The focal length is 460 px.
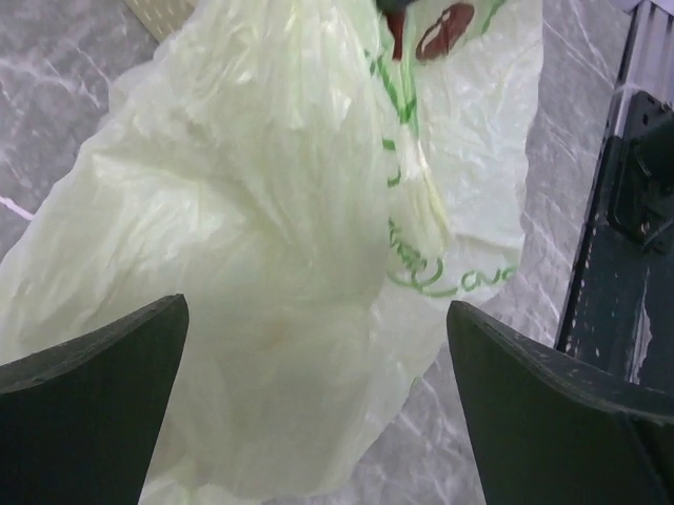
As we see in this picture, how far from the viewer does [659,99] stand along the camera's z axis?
1.746 feet

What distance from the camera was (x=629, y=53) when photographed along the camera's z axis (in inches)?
21.70

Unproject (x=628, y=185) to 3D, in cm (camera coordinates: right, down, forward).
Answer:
(28.5, -6.6, 44.4)

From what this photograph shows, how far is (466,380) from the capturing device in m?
0.129

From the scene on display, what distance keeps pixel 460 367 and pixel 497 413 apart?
0.030 metres

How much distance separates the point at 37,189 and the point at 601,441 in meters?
0.321

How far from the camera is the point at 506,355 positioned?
0.100 m

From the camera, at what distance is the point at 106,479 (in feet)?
0.323

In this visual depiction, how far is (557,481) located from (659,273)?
1.437 feet

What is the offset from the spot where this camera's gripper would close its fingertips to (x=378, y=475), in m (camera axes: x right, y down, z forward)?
(0.033, 0.123, 0.137)

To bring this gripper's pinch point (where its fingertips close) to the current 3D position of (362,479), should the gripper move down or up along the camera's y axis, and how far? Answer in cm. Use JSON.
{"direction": "down", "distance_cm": 12.4}

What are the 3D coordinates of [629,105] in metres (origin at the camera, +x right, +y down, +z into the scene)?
(0.324, -0.163, 0.501)

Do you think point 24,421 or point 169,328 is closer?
point 24,421

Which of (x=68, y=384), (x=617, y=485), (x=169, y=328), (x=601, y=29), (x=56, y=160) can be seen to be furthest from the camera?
(x=601, y=29)

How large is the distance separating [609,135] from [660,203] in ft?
0.294

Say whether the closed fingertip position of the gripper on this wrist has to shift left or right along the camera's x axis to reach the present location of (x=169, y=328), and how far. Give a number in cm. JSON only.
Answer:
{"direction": "left", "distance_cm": 4.3}

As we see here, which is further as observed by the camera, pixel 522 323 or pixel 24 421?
pixel 522 323

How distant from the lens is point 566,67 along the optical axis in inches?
19.68

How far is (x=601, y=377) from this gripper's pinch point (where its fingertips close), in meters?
0.085

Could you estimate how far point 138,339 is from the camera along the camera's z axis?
113 mm

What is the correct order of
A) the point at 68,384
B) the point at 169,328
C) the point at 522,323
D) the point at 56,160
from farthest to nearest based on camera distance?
the point at 522,323, the point at 56,160, the point at 169,328, the point at 68,384

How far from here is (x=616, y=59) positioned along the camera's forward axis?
538mm

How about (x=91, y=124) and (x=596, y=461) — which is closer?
(x=596, y=461)

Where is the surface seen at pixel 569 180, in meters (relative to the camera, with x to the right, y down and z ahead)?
(0.223, -0.069, 0.436)

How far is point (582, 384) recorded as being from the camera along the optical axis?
0.081m

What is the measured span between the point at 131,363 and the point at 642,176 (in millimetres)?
507

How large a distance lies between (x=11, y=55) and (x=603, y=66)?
1.906 feet
